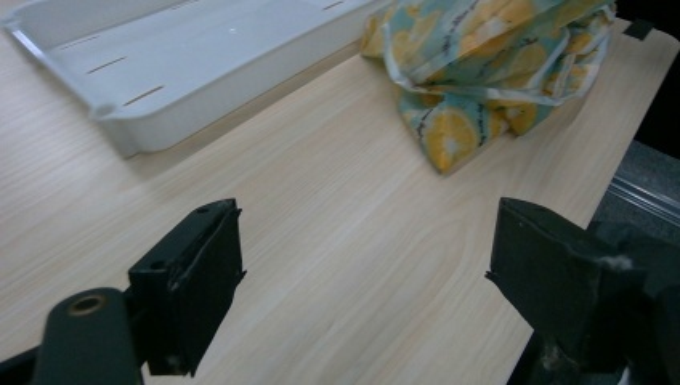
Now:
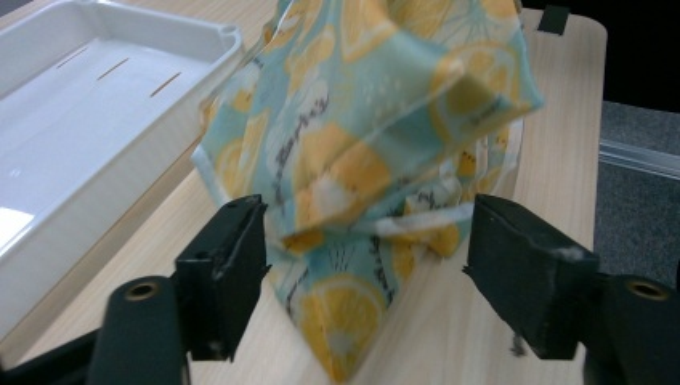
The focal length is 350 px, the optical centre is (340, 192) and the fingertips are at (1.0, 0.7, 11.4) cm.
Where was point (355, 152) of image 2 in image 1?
[518, 1]
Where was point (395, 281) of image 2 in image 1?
[487, 132]
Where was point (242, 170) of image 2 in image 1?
[415, 39]
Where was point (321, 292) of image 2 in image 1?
[448, 113]
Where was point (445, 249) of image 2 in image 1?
[522, 126]
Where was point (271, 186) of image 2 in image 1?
[443, 38]
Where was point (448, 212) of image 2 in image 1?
[532, 96]
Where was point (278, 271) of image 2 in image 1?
[411, 112]
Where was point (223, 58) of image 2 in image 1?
out of view
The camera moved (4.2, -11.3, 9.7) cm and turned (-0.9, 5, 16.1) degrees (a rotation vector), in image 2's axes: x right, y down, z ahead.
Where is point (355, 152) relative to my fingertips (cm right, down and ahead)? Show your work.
In image 1: (518, 1)
Lens distortion: small
With the camera's turn undone = (518, 1) rotated by (0.9, -5, -16.1) degrees = (425, -37)
Disparity in y = -37 - 152 = -189 px
Pixels from centre = -37 - 192 = -229 px
Depth = (focal length · move down - pixels from centre · move ahead) / disparity = (350 · (-11.3) - (-229) · 9.7) / (-189) = (-3955 - (-2221.3)) / (-189) = -1733.7 / (-189) = 9.2 cm
Right of the camera = (x - centre x) · depth / focal length = (355 - 340) · 9.2 / 350 = 0.4 cm
Down from the camera = (y - centre y) · depth / focal length = (152 - 192) · 9.2 / 350 = -1.1 cm
From the fingertips = (right, down, depth) - fingertips = (0.4, -1.1, 9.2) - (1.0, 0.7, 11.4) = (-0.6, -1.8, -2.2) cm
Is that point where the fingertips would close? no
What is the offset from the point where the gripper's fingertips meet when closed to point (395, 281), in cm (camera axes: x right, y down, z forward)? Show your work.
In image 1: (487, 132)
Lens distortion: small
With the camera's turn undone = (487, 132) rotated by (0.9, -5, -16.1) degrees = (431, 95)
Disparity in y = 95 - 281 = -186 px
Pixels from centre = 95 - 192 = -97 px
Depth = (focal length · move down - pixels from centre · move ahead) / disparity = (350 · (-11.3) - (-97) · 9.7) / (-186) = (-3955 - (-940.9)) / (-186) = -3014.1 / (-186) = 16.2 cm
Right of the camera = (x - centre x) · depth / focal length = (395 - 340) · 16.2 / 350 = 2.5 cm
Down from the camera = (y - centre y) · depth / focal length = (281 - 192) · 16.2 / 350 = 4.1 cm
From the fingertips = (right, down, depth) - fingertips = (2.5, 4.1, 16.2) - (1.0, 0.7, 11.4) = (1.5, 3.4, 4.8) cm
Is that point where the fingertips would close? no
